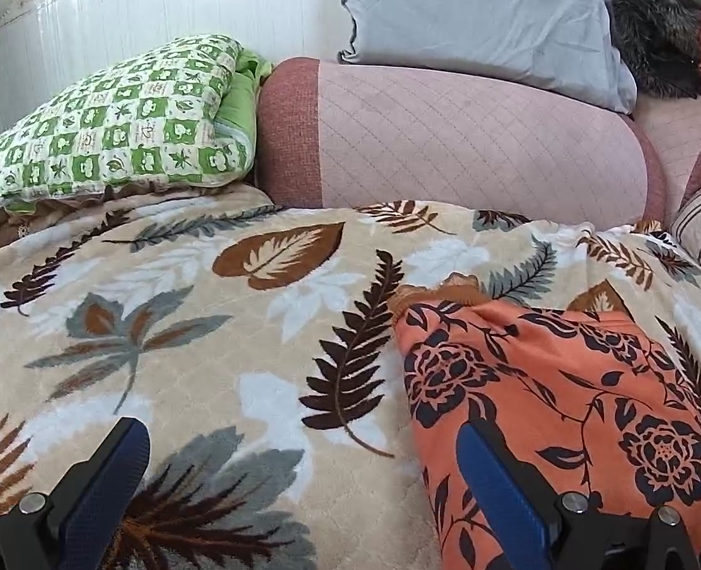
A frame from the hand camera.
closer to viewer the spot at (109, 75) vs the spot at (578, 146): The spot at (109, 75)
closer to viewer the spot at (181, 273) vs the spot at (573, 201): The spot at (181, 273)
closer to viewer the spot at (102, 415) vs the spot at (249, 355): The spot at (102, 415)
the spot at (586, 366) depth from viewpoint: 24.8 cm
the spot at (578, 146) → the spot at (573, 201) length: 10.0 cm
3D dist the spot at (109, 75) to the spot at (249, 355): 54.1 cm
